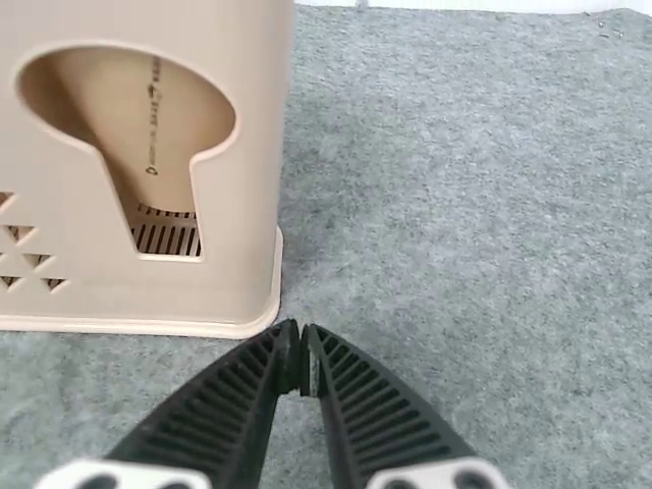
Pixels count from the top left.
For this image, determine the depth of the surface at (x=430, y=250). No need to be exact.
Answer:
22 centimeters
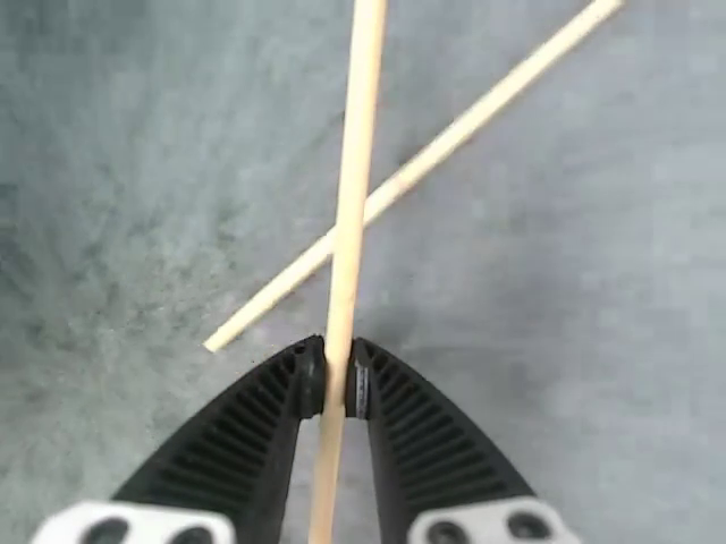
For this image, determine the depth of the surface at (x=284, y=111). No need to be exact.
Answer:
17 centimeters
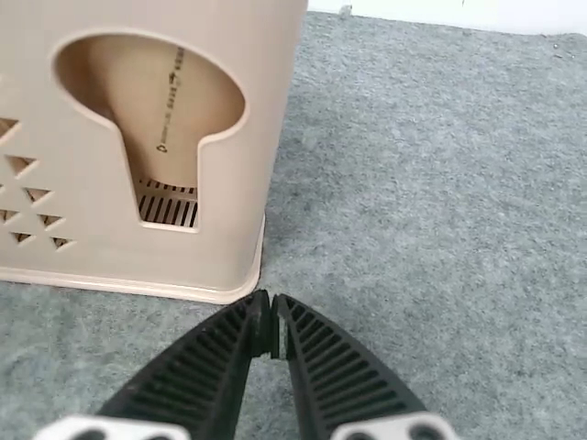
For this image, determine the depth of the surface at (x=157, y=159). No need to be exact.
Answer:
13 centimeters
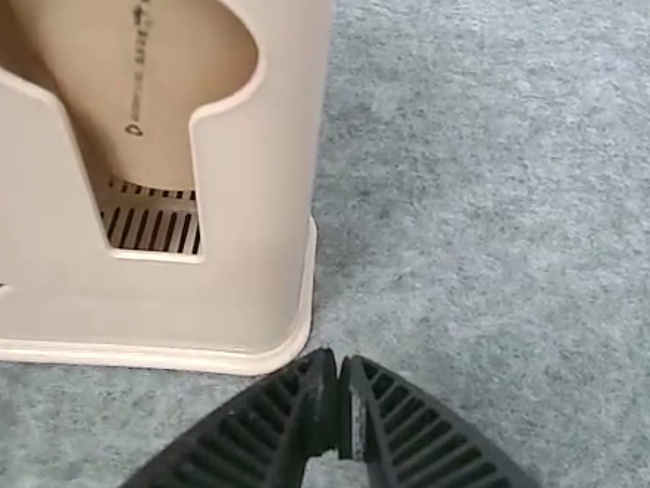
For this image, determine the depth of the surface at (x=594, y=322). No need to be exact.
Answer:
20 centimeters
